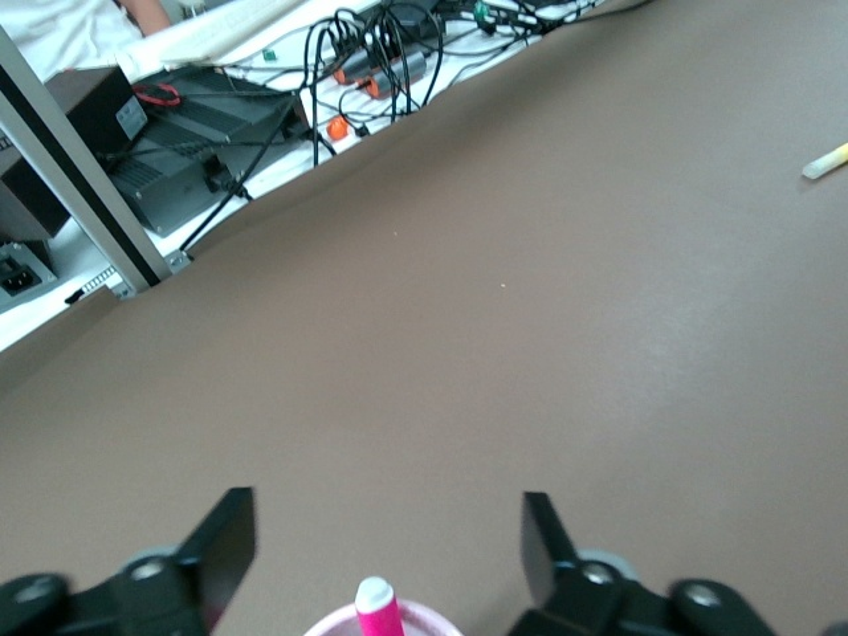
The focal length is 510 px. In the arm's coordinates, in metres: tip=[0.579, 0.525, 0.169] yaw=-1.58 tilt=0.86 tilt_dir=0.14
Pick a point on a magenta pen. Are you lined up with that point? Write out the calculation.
Magenta pen: at (376, 610)
Going straight down, the gripper lands at: (460, 622)
Offset right in the image: about -0.024 m
Offset up in the image: about -0.013 m (measured in the arm's xy plane; from this camera angle, the point appears above the landing spot)
Image right, in the arm's axes = (cos(yaw), sin(yaw)) = (cos(-1.58), sin(-1.58)) = (-0.009, -1.000)
Image up, in the arm's axes = (-sin(yaw), cos(yaw)) = (1.000, -0.009)
Move = offset right * image right + offset up * image up = -0.024 * (-0.009, -1.000) + (-0.013) * (1.000, -0.009) = (-0.013, 0.024) m
New position = tip + move = (0.579, 0.525) + (-0.013, 0.024) = (0.566, 0.549) m
Distance to move = sqrt((-0.013)^2 + 0.024^2) = 0.027 m
Lined up (within 0.02 m)? 0.027 >= 0.02, so no
